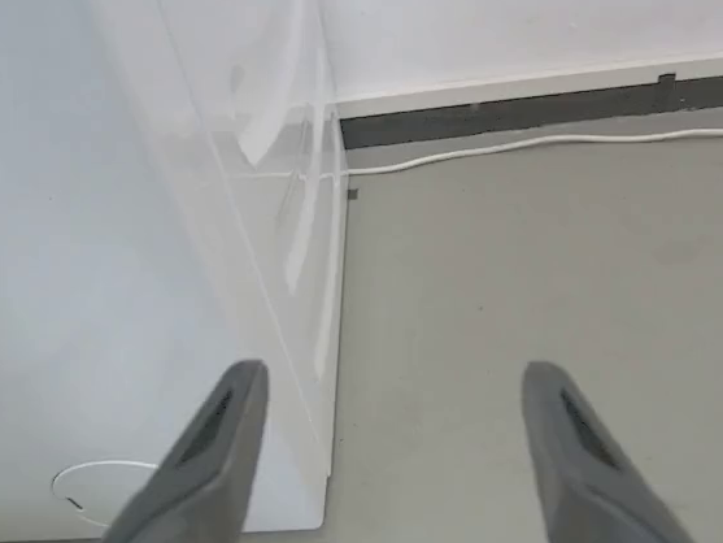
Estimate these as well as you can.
At what distance from the camera does the spot at [20, 235] appear? (in inches)
Answer:
10.1 inches
What's the distance to the spot at [238, 225] from the camera position? (in inches)
Answer:
12.5 inches
Where along the depth axis is the spot at [157, 324], counting from the camera? (in inches)
Answer:
11.5 inches
Who's farther from the camera here, the spot at [210, 178] or the spot at [245, 73]?
Answer:
The spot at [245, 73]
Can you tell me whether the spot at [332, 334] or the spot at [448, 261] is closer to the camera?
Answer:
The spot at [332, 334]
